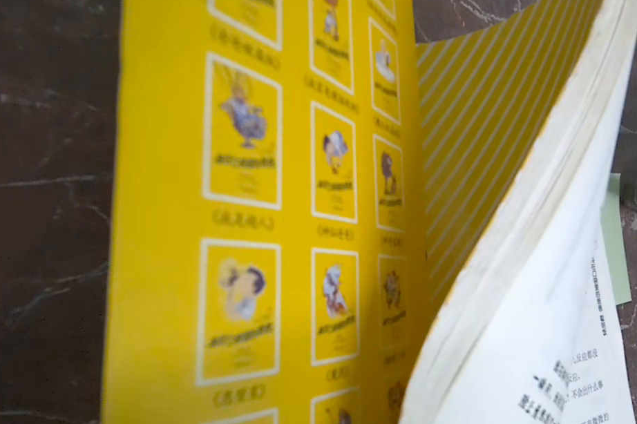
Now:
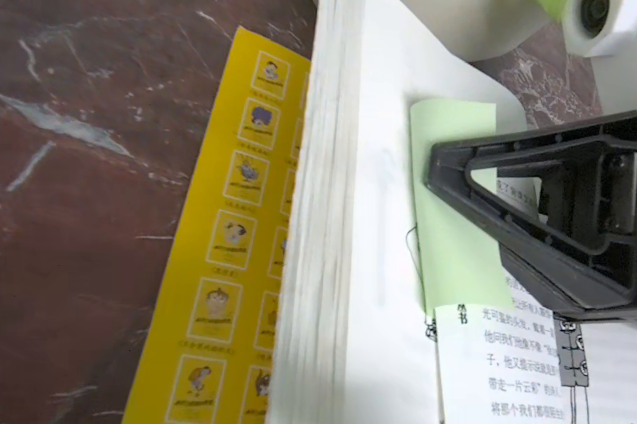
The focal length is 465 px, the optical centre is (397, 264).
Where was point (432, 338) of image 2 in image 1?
moved
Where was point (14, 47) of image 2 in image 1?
out of view
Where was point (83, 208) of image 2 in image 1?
out of view
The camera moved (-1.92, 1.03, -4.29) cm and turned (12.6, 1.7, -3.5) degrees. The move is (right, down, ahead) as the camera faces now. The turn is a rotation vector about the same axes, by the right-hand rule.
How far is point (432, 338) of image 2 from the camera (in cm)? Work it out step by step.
Same point in image 1: it moved, so can't triangulate
Depth by eye ~ 15.0 cm
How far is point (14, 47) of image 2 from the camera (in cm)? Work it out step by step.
Same point in image 1: out of view, so can't triangulate
Depth by eye ~ 16.2 cm
